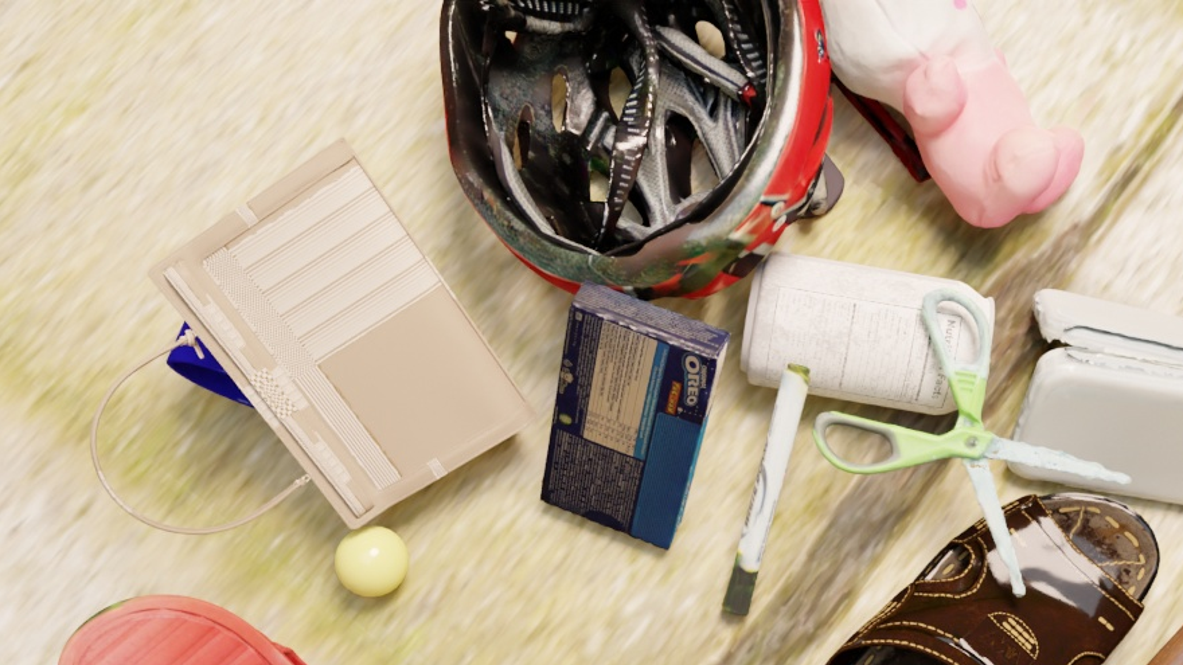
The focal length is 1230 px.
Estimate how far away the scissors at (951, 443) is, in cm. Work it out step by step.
Edge pixels: (925, 295), (1127, 483)
Physical span across the view ≈ 14.8 cm
Span in pixels = sqrt((1127 - 925)^2 + (483 - 295)^2) = 276 px
Depth = focal length * physical span / span in pixels = 1230 * 14.8 / 276 = 66.0 cm
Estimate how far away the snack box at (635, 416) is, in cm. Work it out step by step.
Edge pixels: (656, 306), (598, 523)
Physical span across the view ≈ 12.2 cm
Span in pixels = sqrt((656 - 598)^2 + (523 - 306)^2) = 225 px
Depth = focal length * physical span / span in pixels = 1230 * 12.2 / 225 = 66.7 cm
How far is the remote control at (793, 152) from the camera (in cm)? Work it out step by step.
Edge pixels: (815, 41), (814, 218)
Physical span across the view ≈ 11.2 cm
Span in pixels = sqrt((815 - 814)^2 + (218 - 41)^2) = 177 px
Depth = focal length * physical span / span in pixels = 1230 * 11.2 / 177 = 77.8 cm
